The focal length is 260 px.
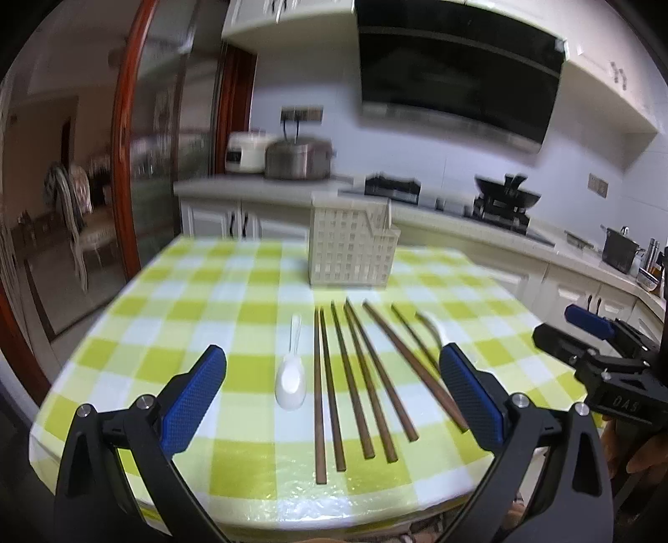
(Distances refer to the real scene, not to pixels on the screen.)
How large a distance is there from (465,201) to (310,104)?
38.57 inches

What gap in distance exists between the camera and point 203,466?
15.3 cm

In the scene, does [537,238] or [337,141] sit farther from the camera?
[337,141]

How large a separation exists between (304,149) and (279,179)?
17.0 centimetres

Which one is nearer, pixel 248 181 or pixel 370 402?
pixel 370 402

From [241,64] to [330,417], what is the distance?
181.8cm

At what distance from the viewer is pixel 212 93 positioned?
113.0 centimetres

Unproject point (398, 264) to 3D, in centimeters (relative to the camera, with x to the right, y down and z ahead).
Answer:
(15.1, -2.4, 58.3)

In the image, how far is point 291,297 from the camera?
414 millimetres

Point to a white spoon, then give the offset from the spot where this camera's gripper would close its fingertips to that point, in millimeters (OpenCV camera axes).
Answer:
[291, 382], offset (-41, 73, 110)

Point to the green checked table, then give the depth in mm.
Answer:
[167,334], 291 mm

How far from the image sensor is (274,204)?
2.864 ft

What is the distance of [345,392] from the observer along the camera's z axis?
0.834 ft

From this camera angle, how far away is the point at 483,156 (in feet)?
3.385

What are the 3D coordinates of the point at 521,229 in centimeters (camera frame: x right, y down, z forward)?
(71.8, -17.3, 78.0)

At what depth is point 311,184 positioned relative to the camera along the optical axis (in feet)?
3.343

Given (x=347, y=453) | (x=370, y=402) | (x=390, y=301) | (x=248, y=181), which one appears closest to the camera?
(x=347, y=453)

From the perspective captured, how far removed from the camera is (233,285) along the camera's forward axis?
16.75 inches

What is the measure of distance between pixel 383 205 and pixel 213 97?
1.421 metres

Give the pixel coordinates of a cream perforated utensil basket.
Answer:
(351,247)

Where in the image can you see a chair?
(79, 226)
